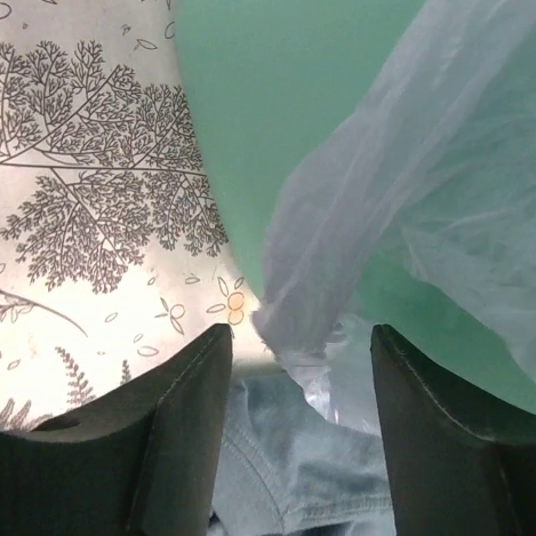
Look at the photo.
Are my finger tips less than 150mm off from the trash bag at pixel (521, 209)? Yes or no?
yes
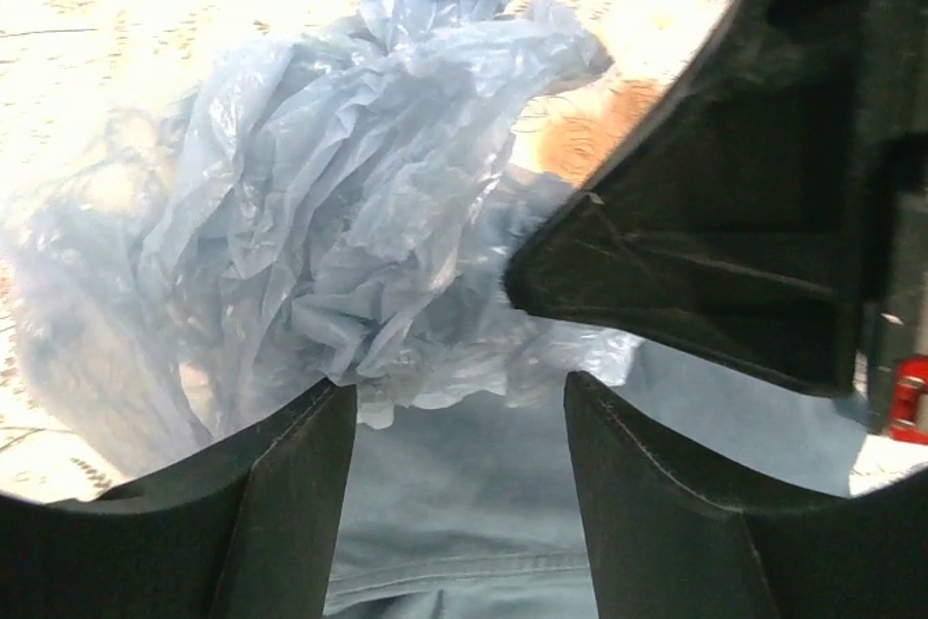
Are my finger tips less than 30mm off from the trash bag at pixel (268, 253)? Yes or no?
no
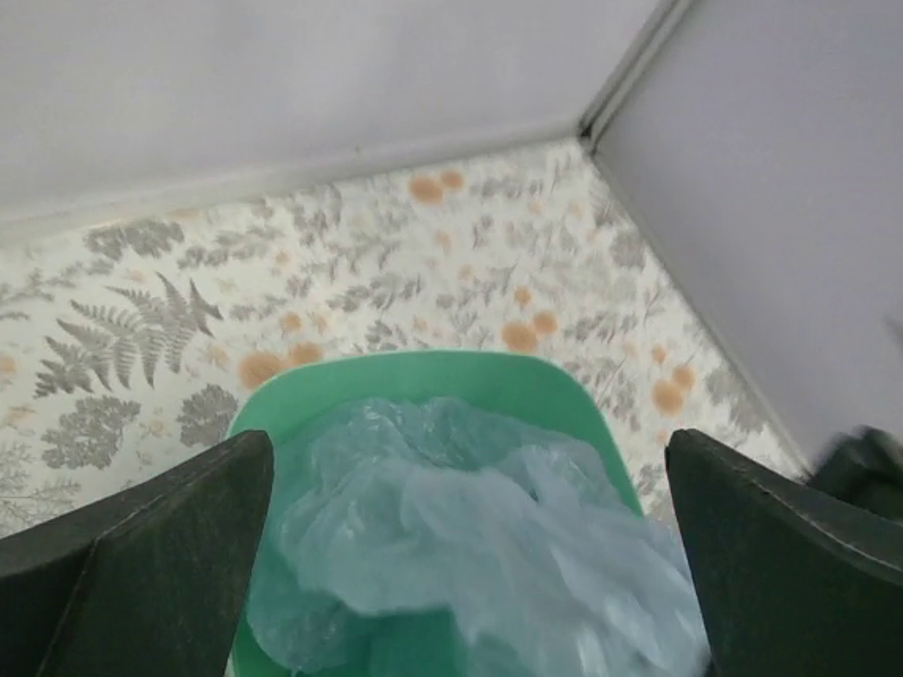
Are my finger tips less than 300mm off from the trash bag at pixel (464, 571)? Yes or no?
yes
